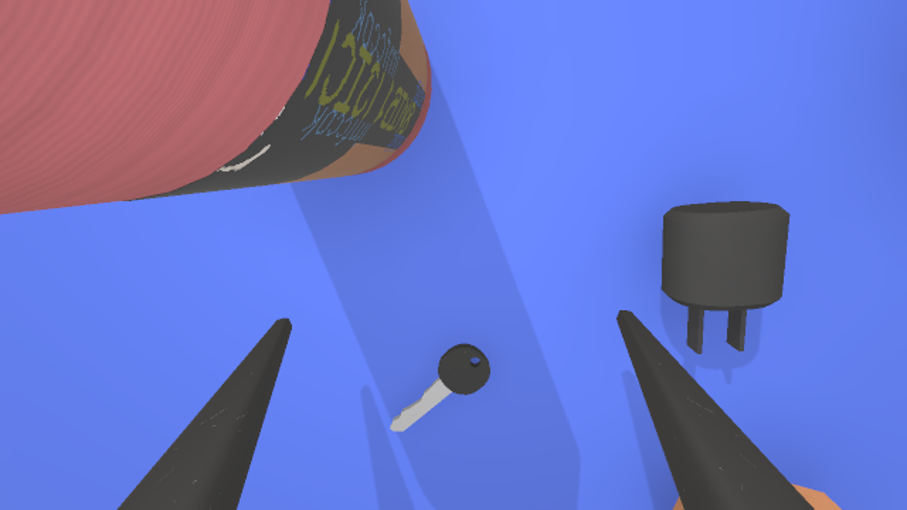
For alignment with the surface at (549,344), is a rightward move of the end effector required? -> yes
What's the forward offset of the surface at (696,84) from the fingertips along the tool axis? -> 0.05 m
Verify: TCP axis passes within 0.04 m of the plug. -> no
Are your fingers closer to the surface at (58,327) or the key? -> the key
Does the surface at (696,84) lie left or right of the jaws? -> right
